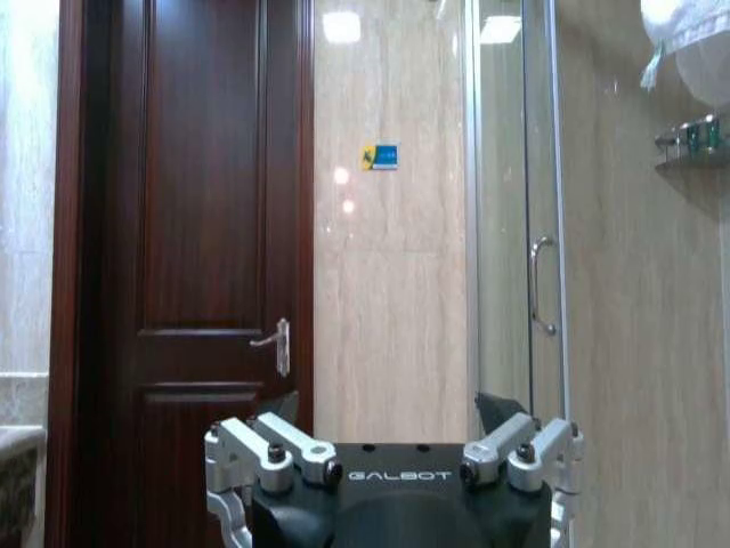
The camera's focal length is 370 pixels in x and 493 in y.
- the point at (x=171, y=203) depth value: 1.31 meters
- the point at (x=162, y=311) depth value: 1.29 meters
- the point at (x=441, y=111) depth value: 1.26 meters
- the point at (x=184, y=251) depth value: 1.30 meters
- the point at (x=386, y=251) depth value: 1.22 meters
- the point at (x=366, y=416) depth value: 1.17 meters
